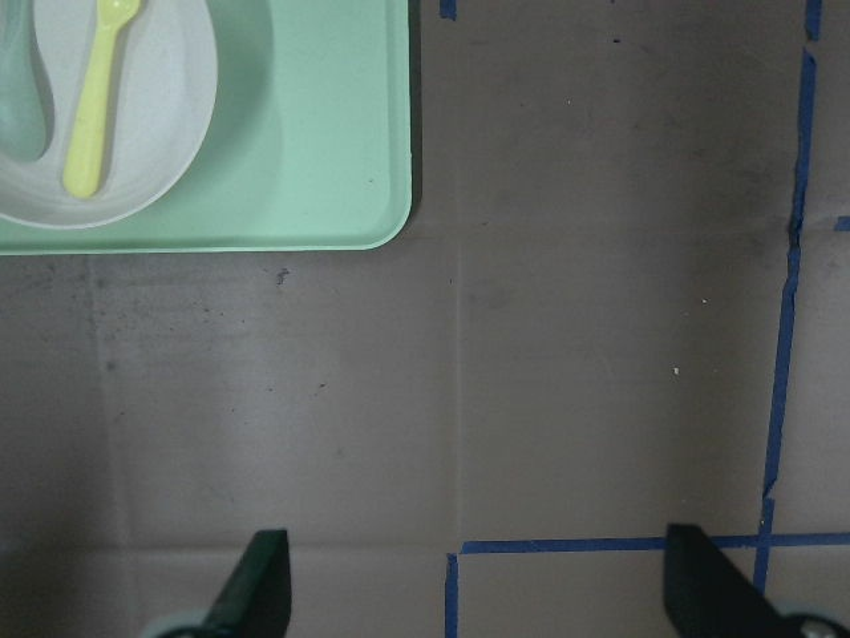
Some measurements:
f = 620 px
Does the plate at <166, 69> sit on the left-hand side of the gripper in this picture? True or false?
true
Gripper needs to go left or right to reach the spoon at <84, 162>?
left
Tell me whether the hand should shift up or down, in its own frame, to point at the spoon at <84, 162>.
up
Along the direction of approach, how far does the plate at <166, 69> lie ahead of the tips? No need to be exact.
252 mm
